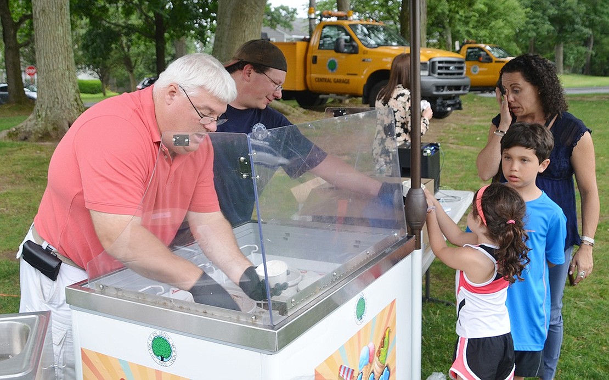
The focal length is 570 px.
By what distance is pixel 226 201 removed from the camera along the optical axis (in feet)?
5.14

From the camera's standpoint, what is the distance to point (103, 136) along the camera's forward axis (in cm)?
161

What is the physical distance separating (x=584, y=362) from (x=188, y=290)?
8.42ft

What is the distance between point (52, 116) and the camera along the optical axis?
917 centimetres

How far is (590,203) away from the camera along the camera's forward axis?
247cm

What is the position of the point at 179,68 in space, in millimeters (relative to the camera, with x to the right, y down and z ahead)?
(-373, -361, 1702)

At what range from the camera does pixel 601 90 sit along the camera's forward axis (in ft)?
76.6

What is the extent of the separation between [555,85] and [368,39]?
989 centimetres

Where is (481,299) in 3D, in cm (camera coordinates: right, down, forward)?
(66, 40, 211)

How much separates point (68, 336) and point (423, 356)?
2.03m

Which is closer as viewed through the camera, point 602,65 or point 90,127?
point 90,127

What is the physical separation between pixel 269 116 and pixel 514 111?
116 cm

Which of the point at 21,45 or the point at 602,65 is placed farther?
the point at 602,65

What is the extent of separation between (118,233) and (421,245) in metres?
1.17

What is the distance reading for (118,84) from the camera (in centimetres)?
5228

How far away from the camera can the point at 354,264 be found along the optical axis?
1773 millimetres

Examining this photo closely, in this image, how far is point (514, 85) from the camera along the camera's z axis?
249cm

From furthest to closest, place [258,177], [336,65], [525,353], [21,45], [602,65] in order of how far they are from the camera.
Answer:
[602,65], [21,45], [336,65], [525,353], [258,177]

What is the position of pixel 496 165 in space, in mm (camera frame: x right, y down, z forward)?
(878, -111, 2613)

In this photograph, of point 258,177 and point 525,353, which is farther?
point 525,353

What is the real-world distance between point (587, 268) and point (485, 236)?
2.44 feet

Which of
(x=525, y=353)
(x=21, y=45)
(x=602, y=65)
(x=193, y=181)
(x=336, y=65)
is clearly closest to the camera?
(x=193, y=181)

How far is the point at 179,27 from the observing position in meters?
19.4
